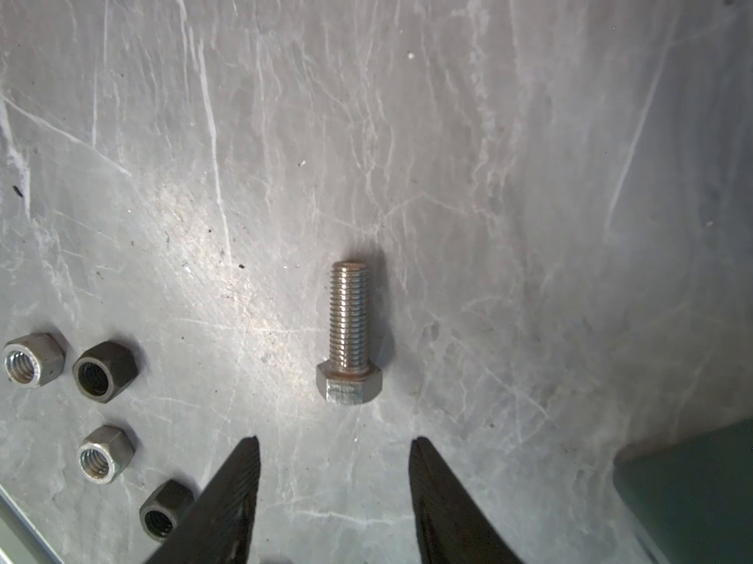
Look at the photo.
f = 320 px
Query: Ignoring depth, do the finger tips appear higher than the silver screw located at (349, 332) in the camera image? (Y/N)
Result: N
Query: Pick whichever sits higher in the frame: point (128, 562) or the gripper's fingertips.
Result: the gripper's fingertips
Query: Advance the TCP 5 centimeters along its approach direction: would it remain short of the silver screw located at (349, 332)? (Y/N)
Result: N
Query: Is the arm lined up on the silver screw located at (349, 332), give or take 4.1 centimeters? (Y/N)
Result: Y
